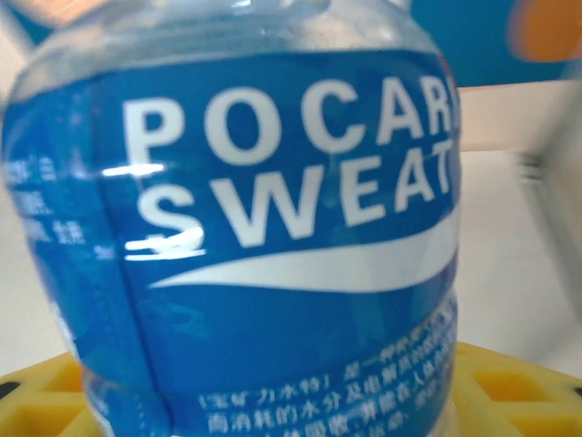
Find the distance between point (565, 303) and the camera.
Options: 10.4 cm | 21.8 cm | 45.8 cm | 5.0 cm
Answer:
45.8 cm
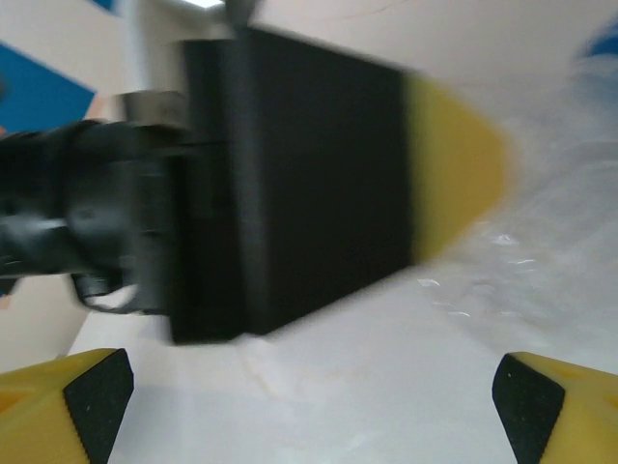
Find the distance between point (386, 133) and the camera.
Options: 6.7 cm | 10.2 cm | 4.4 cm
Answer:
6.7 cm
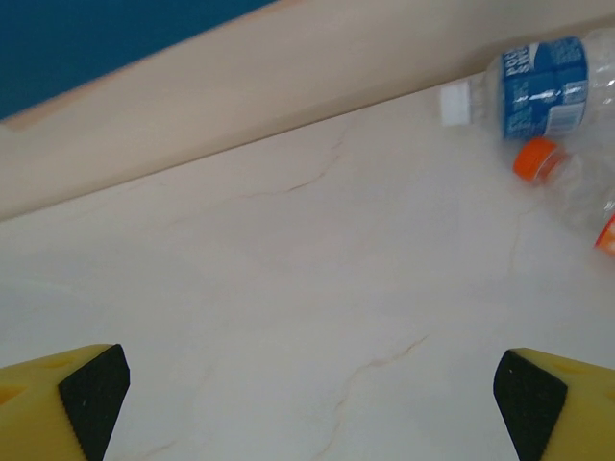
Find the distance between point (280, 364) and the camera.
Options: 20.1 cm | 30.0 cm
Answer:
30.0 cm
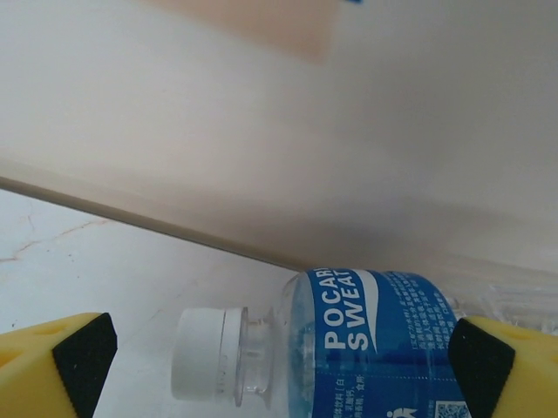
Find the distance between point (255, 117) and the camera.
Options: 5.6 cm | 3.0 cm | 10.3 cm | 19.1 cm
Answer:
10.3 cm
